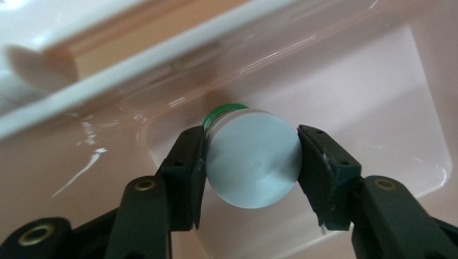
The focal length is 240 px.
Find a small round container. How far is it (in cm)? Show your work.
Position in the image: (253, 148)
Edges: (250, 109), (256, 207)
Span in the image = √((256 - 250)² + (207 - 109)²) = 98 px
Real span ≈ 4.0 cm
Distance = focal length × real span / span in the image = 240 × 4.0 / 98 = 9.8 cm
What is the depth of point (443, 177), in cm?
18.0
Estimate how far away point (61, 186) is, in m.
0.170
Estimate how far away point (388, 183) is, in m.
0.070
